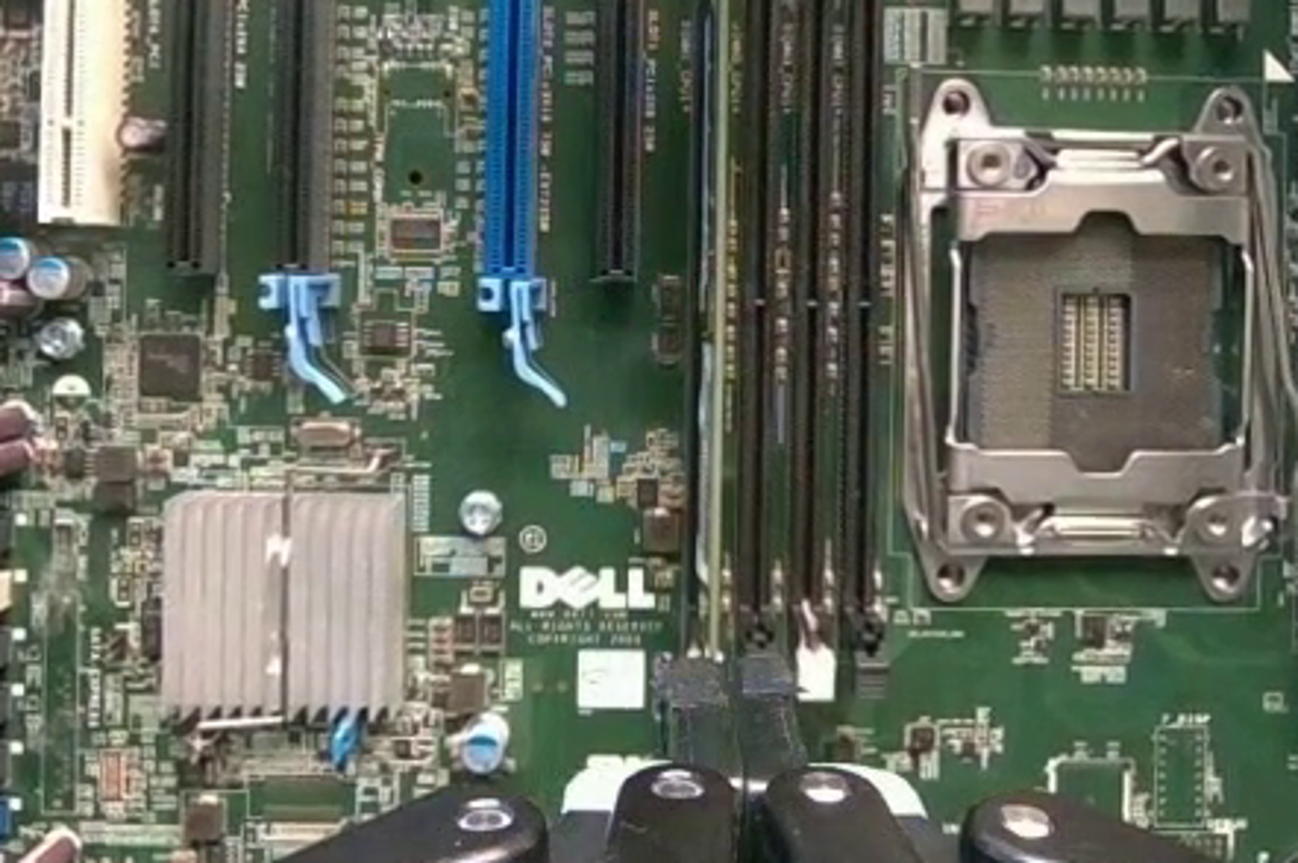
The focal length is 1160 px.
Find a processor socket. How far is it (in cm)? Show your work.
Position in the image: (1090, 324)
Edge pixels: (1100, 554), (1105, 132)
Apparent size = sqrt((1105 - 1100)^2 + (554 - 132)^2) = 422 px
True size: about 8.5 cm
Distance = focal length * true size / apparent size = 1160 * 8.5 / 422 = 23.4 cm
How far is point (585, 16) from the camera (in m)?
0.233
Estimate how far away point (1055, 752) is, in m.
0.234
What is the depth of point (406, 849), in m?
0.085
